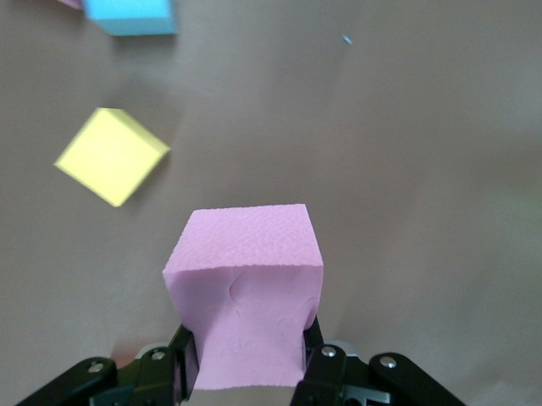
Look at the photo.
- What's the distance from my viewpoint to the pink block at (243, 272) in inches? Number only.
= 4.8
- What's the distance from my viewpoint to the yellow cube in inches? Number only.
= 10.9
- What's the distance from my viewpoint to the light blue block at (121, 17) in inches? Number only.
= 10.2
- Please work out how wide the pink block at (243, 272) is. (in inches) Number only.
= 2.2
- what is distance between the yellow cube at (113, 152) and the pink block at (243, 272)
(in inches) Number only.
= 8.3
- Let me know the length of the pink block at (243, 272). (in inches) Number only.
= 3.2
